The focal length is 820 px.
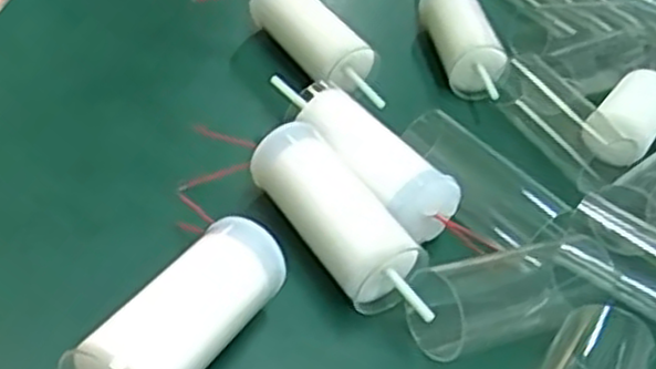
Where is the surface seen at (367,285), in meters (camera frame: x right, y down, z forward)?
(0.009, 0.024, 0.192)

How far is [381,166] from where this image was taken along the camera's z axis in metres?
0.216

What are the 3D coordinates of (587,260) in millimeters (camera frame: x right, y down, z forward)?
(71, 21, 227)

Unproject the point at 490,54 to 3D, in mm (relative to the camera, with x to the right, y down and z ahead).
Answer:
(55, -44, 281)

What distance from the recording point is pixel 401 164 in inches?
8.48

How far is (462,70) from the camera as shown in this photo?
0.288 metres

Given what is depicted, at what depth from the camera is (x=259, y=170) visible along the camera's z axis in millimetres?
213

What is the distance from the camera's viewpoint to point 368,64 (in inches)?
10.40

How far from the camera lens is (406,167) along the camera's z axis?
0.214 m

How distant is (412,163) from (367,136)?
0.050ft

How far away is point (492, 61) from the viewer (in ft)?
0.925

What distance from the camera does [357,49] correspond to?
26.1 centimetres

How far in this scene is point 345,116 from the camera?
23.1 centimetres

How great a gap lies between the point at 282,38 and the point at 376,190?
3.51 inches
